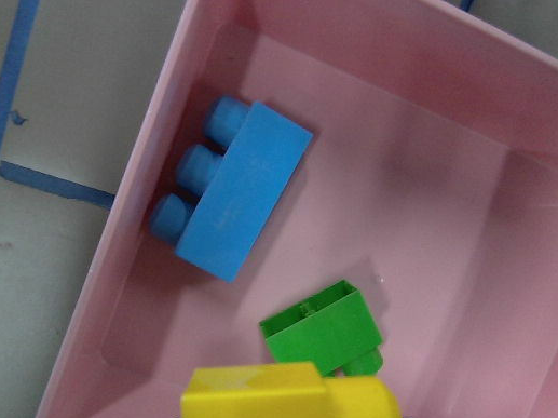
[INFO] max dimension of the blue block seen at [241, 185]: 3.7 inches
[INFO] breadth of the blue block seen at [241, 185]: 2.2 inches
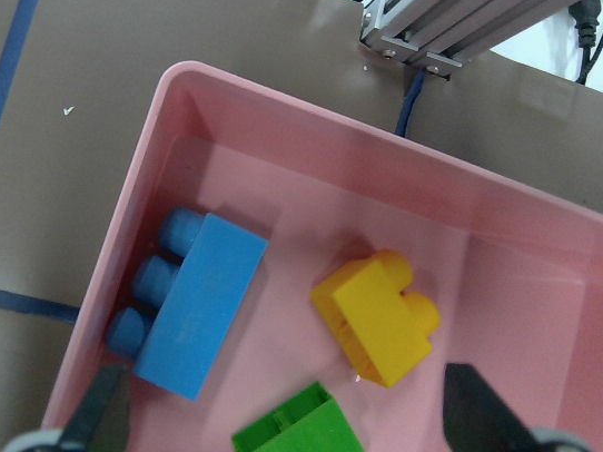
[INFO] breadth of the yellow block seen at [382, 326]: 2.3 inches
